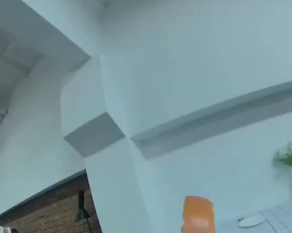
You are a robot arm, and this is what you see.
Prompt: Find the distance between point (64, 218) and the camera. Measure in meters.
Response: 1.395 meters

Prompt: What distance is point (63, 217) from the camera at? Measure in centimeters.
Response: 140.5 centimeters

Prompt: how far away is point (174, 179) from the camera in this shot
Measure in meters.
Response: 1.033 meters

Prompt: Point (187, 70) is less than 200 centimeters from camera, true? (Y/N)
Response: Y

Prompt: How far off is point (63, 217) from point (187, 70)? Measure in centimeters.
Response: 167.2 centimeters

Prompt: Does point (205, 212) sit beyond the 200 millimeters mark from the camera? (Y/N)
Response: N

